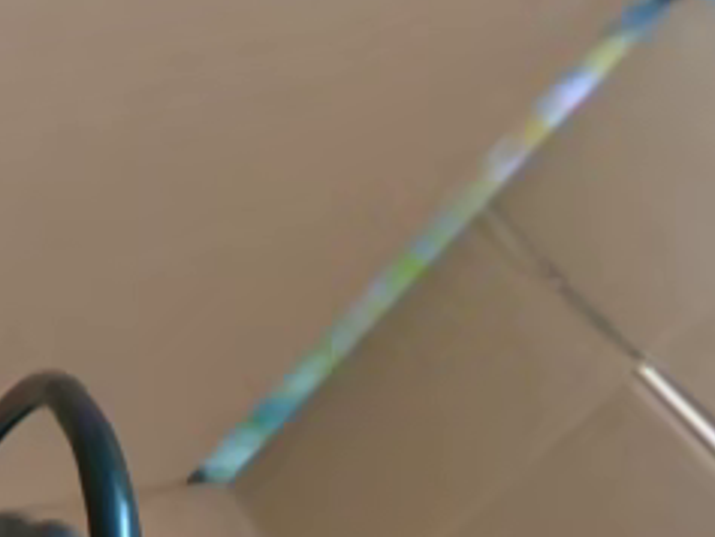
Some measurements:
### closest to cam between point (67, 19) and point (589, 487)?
point (67, 19)

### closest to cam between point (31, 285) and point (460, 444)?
point (31, 285)

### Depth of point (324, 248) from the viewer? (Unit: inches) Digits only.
36.5

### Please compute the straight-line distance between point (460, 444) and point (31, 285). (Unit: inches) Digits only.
20.0

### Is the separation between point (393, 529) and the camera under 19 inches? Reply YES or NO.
NO

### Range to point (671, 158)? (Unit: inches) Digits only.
37.2

